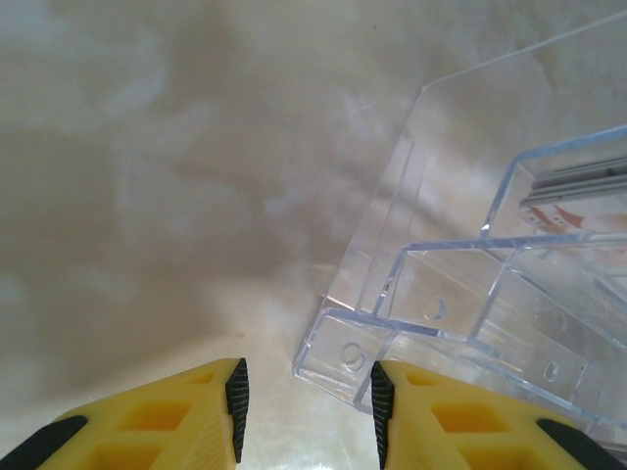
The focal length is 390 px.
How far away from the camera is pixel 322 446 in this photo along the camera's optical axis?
0.124 m

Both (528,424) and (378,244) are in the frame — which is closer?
(528,424)

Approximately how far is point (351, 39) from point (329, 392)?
4.27 inches

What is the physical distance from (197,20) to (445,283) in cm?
11.3

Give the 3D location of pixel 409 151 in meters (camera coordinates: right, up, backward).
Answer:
(0.034, 0.029, -0.126)

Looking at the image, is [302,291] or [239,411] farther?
[302,291]

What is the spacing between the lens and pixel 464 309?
0.475ft

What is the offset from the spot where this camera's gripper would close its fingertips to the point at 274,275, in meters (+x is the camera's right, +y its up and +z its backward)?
(-0.010, 0.024, -0.017)

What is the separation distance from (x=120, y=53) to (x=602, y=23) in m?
0.190

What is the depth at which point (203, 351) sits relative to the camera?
0.104m

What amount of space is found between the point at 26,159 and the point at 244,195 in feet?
0.162

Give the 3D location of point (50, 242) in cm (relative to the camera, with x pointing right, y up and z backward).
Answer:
(-5.8, -0.1, -8.6)

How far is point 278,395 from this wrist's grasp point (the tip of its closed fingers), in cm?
2.7

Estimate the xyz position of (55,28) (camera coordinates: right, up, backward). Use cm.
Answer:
(-5.5, 4.5, -8.3)

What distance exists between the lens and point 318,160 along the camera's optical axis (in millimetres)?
113

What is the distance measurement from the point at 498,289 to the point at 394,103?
0.080 metres

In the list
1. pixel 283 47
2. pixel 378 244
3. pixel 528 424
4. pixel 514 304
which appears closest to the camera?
pixel 528 424

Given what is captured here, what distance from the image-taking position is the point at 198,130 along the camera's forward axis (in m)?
0.097

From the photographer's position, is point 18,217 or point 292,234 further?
point 292,234

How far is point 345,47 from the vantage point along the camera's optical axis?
0.368 feet

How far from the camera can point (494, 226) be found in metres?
0.146

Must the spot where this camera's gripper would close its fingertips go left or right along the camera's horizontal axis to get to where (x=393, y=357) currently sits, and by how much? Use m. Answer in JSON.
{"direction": "right", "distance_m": 0.029}

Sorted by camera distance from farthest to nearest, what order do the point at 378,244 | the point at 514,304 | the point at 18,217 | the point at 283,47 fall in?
the point at 514,304 > the point at 378,244 > the point at 283,47 > the point at 18,217

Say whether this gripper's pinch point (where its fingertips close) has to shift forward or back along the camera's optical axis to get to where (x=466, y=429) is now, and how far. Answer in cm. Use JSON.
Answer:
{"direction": "back", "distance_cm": 2.3}

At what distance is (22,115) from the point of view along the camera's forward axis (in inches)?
3.22

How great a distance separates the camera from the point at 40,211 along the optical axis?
0.085m
